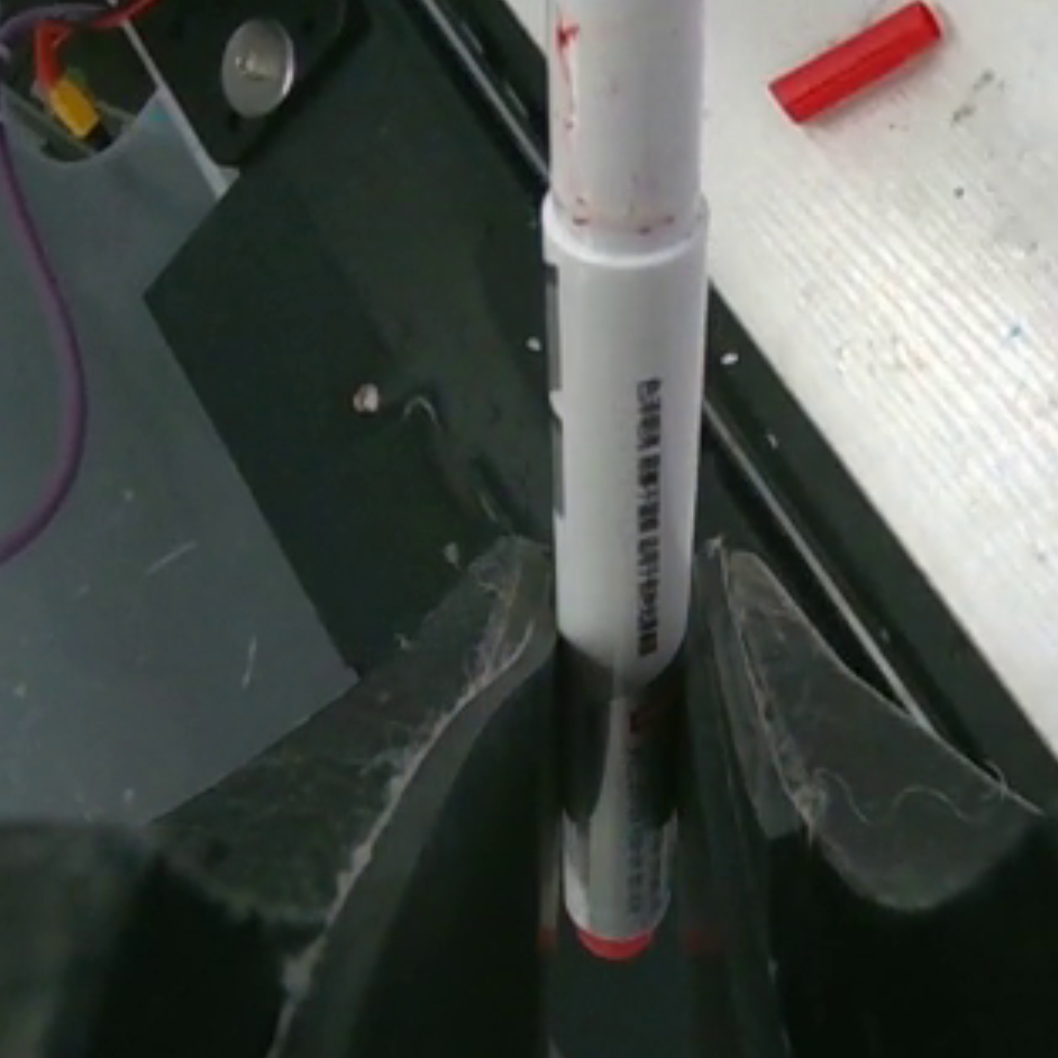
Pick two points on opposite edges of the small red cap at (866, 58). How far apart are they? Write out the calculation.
True size ≈ 4.0 cm
Opposite edges: (783, 107), (934, 19)
Size in pixels = sqrt((934 - 783)^2 + (107 - 19)^2) = 175 px
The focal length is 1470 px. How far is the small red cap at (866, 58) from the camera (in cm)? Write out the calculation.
Distance from the camera = focal length * true size / size in pixels = 1470 * 4.0 / 175 = 33.6 cm
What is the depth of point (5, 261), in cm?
51.4
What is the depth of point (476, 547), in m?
0.402
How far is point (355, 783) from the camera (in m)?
0.082
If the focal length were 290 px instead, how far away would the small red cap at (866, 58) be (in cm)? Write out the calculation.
Distance from the camera = focal length * true size / size in pixels = 290 * 4.0 / 175 = 6.6 cm
